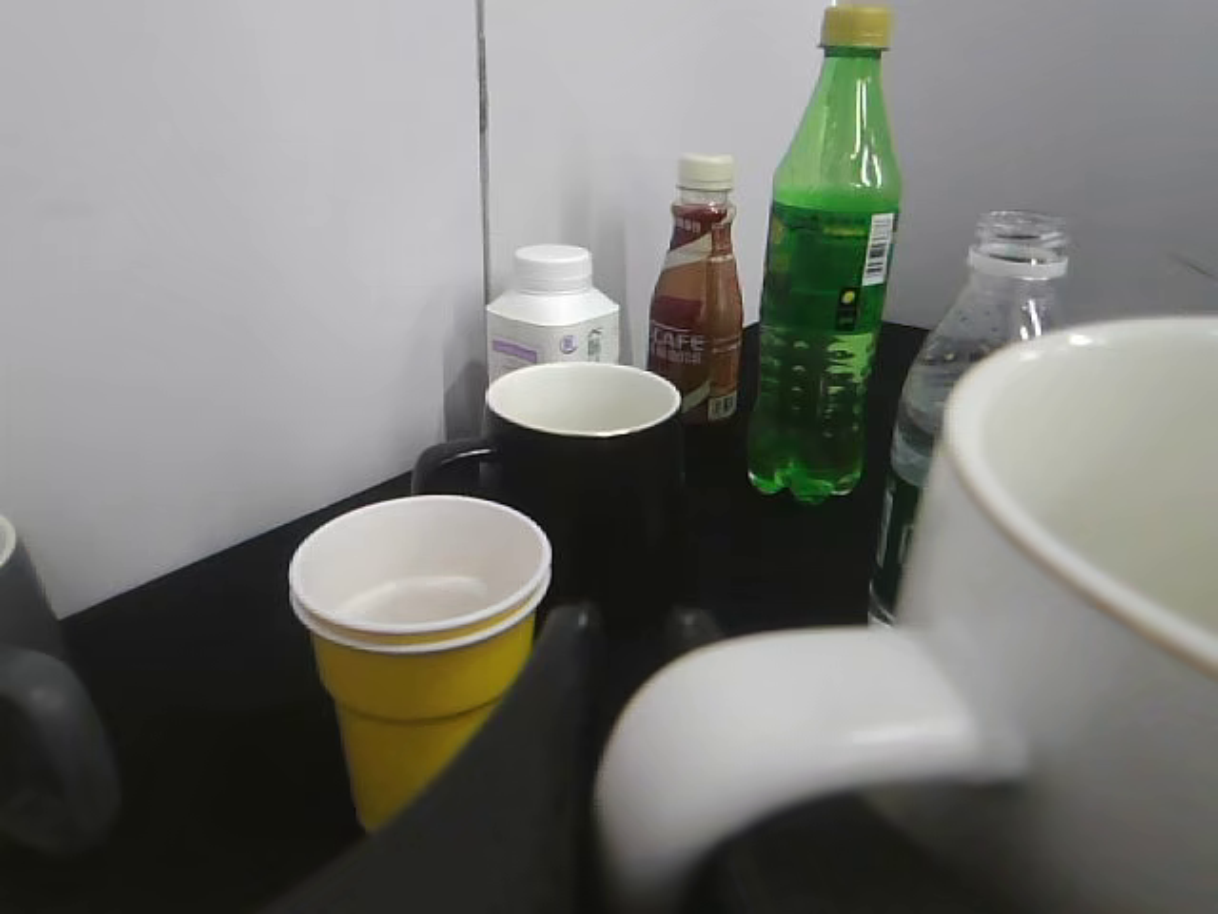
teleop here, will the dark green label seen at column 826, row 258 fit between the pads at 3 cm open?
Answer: no
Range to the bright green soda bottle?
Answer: 43.4 cm
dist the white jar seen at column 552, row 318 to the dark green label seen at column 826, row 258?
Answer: 13.3 cm
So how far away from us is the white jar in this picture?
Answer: 45.7 cm
